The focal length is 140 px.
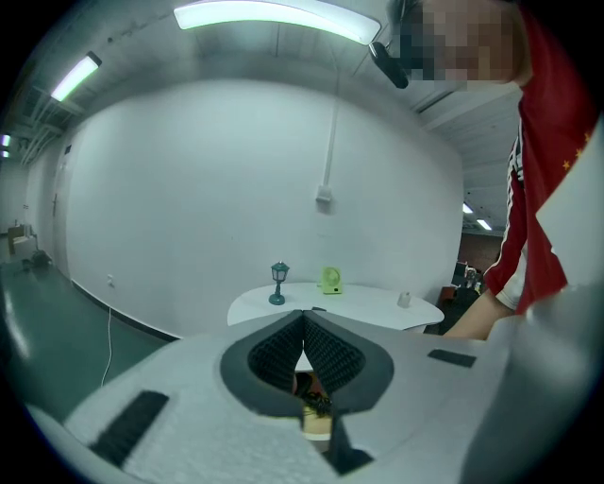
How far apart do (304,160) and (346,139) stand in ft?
1.259

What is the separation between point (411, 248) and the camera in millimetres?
1096

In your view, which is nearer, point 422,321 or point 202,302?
point 422,321

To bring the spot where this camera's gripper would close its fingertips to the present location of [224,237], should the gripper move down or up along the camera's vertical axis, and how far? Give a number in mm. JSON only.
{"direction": "up", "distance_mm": 71}

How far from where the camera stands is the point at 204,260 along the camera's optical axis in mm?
800

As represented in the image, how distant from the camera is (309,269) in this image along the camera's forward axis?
933 mm

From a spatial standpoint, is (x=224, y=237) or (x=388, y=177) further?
(x=388, y=177)

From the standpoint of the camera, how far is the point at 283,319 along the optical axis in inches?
3.69

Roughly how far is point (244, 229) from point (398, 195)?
1.201 metres

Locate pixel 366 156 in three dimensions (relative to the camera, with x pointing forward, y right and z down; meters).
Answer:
(0.931, 0.489, -0.638)

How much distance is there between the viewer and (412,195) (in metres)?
1.046

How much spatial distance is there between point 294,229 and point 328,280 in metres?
0.378

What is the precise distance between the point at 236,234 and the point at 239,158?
48.6cm

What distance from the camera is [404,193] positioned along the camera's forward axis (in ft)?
3.361

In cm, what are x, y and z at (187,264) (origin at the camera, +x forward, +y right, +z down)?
(77.9, -75.2, 15.5)

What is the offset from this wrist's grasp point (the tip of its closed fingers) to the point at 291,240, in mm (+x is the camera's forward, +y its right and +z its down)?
(783, -77, -54)

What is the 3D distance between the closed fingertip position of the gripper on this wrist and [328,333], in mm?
35

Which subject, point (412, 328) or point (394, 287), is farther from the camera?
point (394, 287)

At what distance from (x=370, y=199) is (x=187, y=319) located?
1620 mm

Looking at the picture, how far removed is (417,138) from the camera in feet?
3.334

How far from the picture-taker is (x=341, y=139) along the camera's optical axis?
2.900 ft

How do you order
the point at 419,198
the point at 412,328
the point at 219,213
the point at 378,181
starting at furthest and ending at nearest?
the point at 419,198, the point at 378,181, the point at 219,213, the point at 412,328

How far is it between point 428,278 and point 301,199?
155.0 centimetres

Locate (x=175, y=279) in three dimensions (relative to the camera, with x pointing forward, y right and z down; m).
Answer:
(0.767, -0.871, 0.266)

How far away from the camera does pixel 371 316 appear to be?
1.941ft

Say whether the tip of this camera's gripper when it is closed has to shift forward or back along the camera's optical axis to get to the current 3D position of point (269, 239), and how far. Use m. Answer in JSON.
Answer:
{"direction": "forward", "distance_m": 0.758}

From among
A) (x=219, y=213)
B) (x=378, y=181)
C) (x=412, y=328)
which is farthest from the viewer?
(x=378, y=181)
